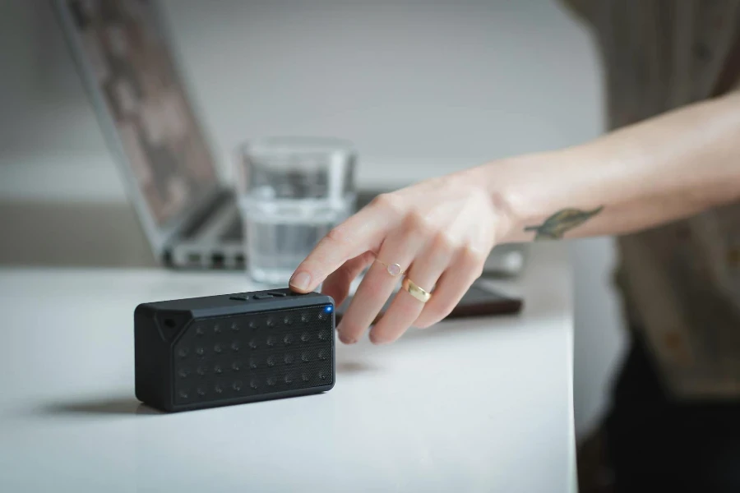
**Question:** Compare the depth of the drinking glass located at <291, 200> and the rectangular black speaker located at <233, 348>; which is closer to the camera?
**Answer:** It looks like the rectangular black speaker is nearer.

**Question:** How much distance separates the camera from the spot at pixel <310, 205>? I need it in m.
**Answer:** Close to 0.954 m.

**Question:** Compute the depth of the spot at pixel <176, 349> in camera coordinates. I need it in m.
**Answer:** 0.631 m.

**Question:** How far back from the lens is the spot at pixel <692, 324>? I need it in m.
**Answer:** About 1.218 m.

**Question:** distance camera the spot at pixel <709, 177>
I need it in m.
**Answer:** 0.847 m or so.

